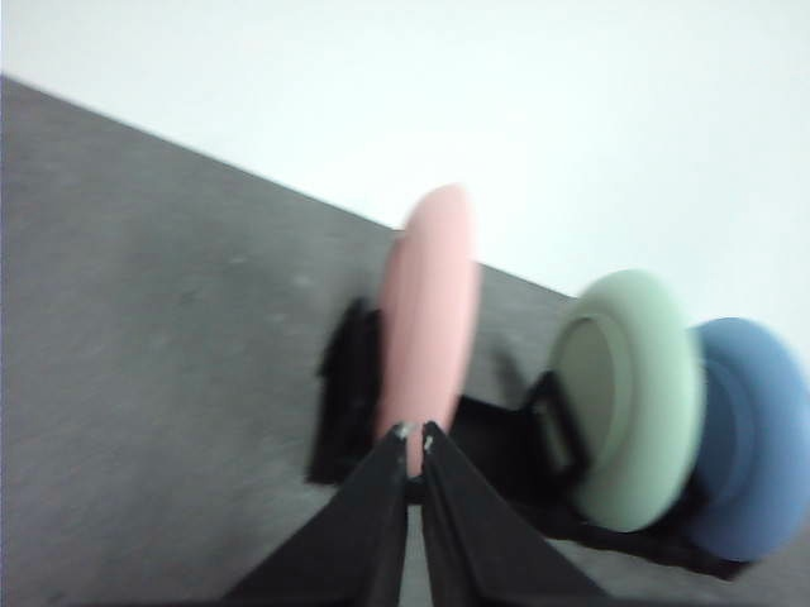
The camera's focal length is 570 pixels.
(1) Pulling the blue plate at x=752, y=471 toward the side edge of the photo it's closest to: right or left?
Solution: Right.
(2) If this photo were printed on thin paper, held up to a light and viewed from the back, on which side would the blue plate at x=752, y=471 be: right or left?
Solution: Left.
